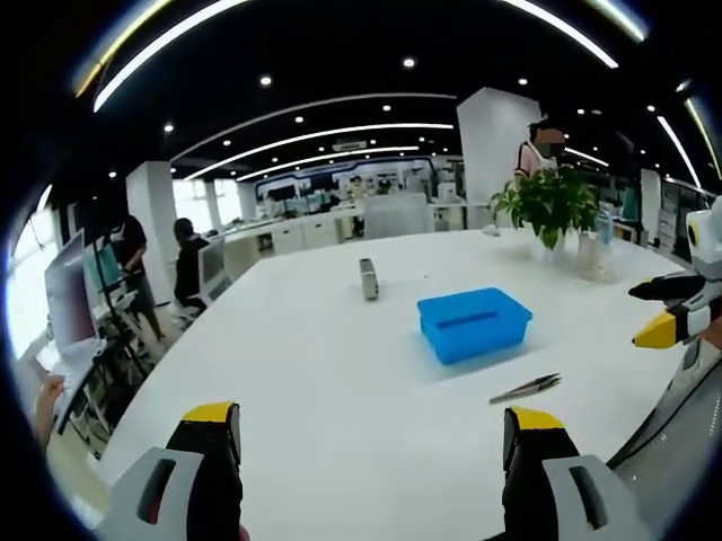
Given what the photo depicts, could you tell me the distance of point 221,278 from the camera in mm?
1720

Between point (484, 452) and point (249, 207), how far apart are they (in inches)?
229.08

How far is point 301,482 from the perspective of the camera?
18.5 centimetres

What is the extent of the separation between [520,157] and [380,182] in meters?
4.218

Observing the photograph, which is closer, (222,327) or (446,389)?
(446,389)

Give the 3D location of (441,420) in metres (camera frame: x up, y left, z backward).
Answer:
(-0.150, -0.080, -0.245)

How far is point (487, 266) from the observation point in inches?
26.35

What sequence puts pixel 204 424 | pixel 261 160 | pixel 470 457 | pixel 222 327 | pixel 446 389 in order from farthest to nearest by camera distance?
pixel 261 160, pixel 222 327, pixel 446 389, pixel 470 457, pixel 204 424

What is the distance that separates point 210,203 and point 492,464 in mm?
5695

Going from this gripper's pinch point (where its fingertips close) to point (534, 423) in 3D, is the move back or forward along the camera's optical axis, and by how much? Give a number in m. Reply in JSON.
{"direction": "back", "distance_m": 0.043}

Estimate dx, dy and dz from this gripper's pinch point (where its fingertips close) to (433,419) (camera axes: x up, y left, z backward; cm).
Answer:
(-9.1, -6.8, -13.3)

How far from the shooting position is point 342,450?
224 millimetres

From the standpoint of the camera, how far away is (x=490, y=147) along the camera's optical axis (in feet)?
8.784

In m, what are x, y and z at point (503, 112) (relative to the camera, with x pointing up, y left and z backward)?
(2.538, -1.813, -2.217)

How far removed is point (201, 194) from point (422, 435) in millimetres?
5449

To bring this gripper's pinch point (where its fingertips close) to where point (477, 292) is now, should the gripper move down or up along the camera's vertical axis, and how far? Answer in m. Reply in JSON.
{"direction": "up", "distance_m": 0.061}

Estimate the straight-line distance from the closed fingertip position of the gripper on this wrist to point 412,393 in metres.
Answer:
0.198

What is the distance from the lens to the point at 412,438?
22.9 cm

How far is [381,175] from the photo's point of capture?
490.2cm

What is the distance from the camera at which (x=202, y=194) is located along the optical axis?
370.4 centimetres

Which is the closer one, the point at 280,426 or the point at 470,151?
the point at 280,426

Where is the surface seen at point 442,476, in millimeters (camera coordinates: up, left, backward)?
(-182, -69, -179)

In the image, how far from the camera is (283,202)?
4639mm

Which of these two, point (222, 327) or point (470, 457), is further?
point (222, 327)

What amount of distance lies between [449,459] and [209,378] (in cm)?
40.8

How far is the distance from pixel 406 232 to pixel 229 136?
3.884 metres

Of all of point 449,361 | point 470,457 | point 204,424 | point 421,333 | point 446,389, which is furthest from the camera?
point 421,333
